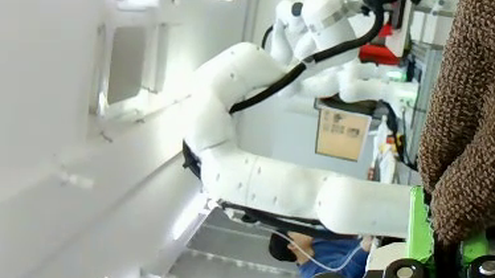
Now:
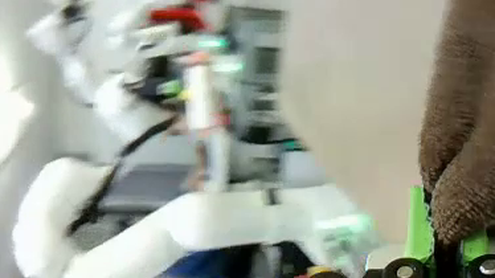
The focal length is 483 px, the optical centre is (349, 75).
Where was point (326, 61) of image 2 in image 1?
hidden
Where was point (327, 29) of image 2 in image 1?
hidden
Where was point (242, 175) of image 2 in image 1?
hidden
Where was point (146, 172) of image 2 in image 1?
hidden
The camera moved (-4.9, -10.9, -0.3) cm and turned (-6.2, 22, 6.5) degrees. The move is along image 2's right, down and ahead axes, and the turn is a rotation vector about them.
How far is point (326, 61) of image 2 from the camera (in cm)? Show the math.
In image 1: hidden, so can't triangulate
Estimated depth ≈ 82.5 cm
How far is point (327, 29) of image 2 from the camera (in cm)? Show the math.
In image 1: hidden, so can't triangulate
Estimated depth ≈ 82.5 cm
